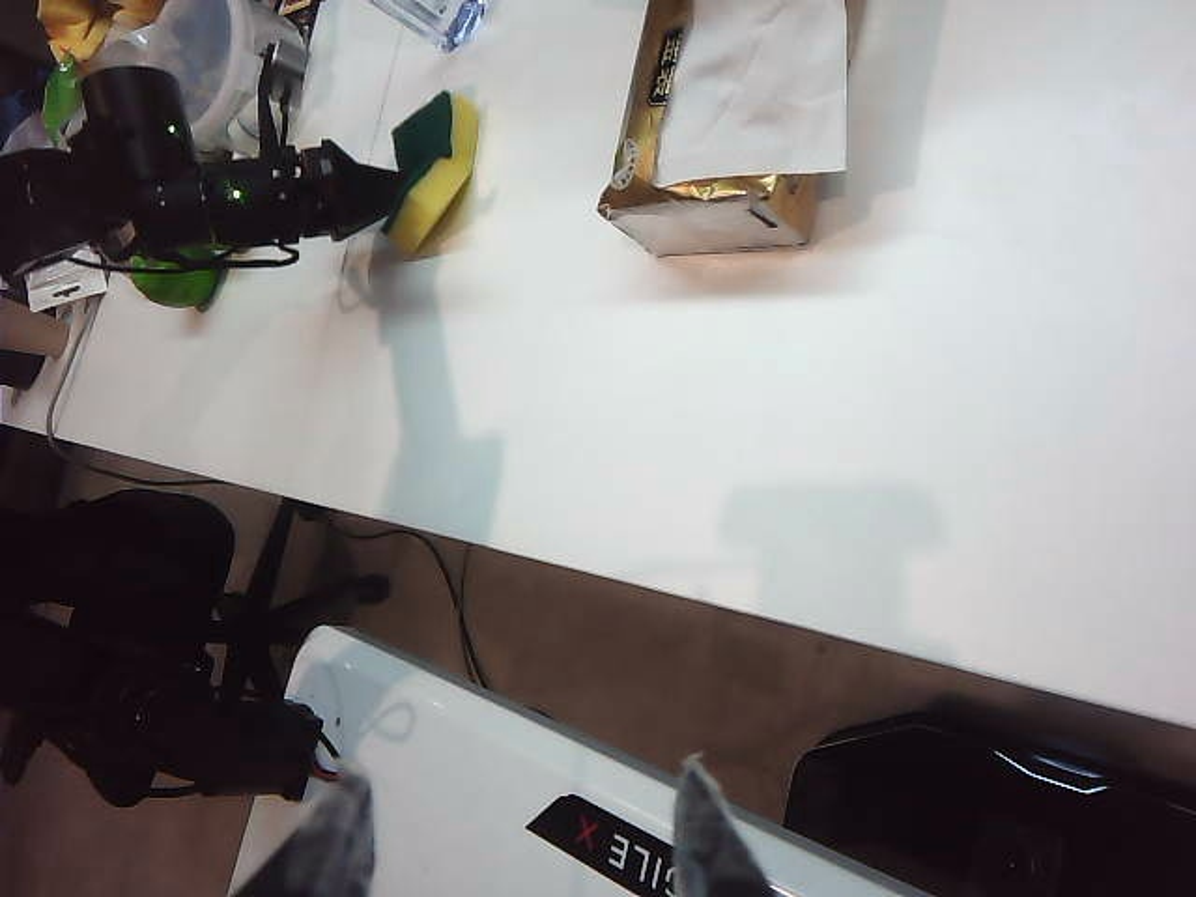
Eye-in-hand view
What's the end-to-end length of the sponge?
about 0.103 m
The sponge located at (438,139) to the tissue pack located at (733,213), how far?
about 0.301 m
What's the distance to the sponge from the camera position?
about 0.607 m
